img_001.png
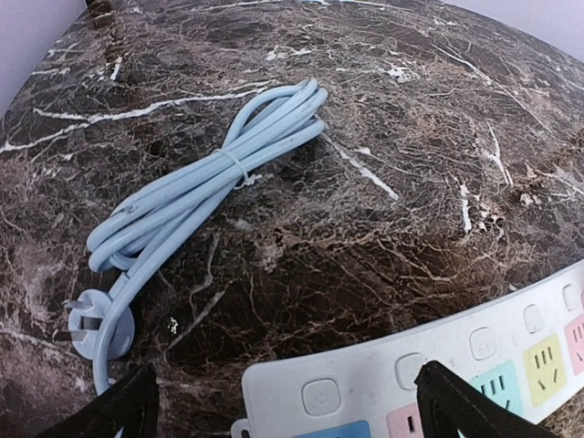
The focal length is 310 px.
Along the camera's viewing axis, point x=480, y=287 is 17 cm out.
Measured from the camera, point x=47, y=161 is 20 cm away.
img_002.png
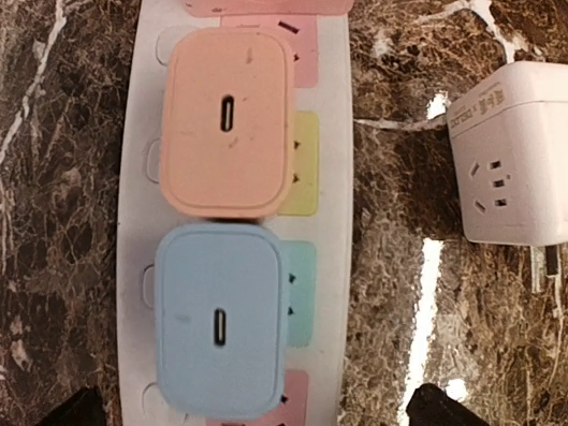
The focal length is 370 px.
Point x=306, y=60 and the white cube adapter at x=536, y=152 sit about 8 cm from each other.
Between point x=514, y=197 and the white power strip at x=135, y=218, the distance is 12 cm.
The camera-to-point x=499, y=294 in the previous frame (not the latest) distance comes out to 17 cm.
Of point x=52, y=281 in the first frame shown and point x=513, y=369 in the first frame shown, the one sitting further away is point x=52, y=281 in the first frame shown.
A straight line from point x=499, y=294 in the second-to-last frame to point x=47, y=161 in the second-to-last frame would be 34 cm long.
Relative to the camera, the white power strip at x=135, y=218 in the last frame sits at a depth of 11 cm.
